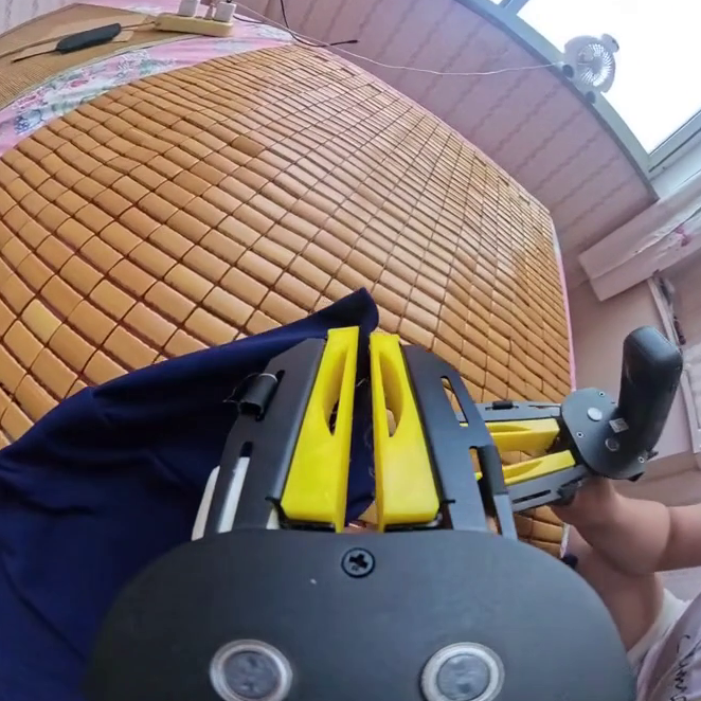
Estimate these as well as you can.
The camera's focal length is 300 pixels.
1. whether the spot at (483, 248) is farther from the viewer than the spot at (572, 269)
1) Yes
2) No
2) No
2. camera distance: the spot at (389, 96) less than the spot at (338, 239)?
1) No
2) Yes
1) No
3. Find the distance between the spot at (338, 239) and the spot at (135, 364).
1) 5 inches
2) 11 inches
2) 11 inches
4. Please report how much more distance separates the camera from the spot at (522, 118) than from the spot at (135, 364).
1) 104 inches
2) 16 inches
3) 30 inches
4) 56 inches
3) 30 inches
